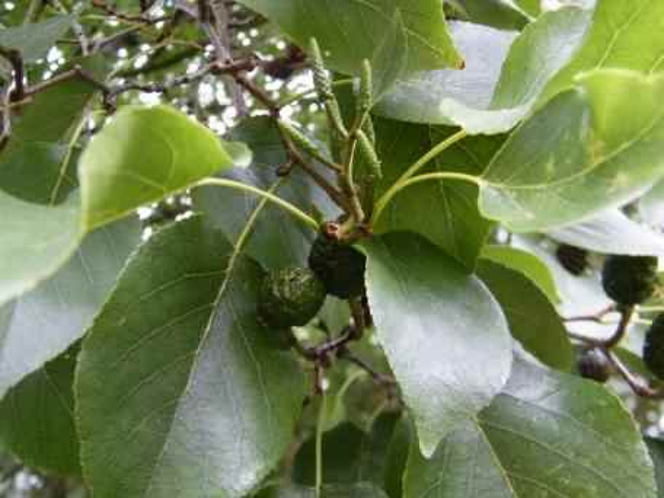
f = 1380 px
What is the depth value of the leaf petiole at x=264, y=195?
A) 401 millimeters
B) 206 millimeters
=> A)
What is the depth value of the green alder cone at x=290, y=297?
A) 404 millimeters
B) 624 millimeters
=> A)
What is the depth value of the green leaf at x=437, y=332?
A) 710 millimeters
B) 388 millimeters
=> B)
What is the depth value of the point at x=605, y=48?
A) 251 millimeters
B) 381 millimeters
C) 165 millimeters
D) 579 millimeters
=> B)
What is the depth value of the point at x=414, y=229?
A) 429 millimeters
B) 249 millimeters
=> A)
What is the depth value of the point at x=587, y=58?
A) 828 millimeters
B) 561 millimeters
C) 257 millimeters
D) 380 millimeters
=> D)
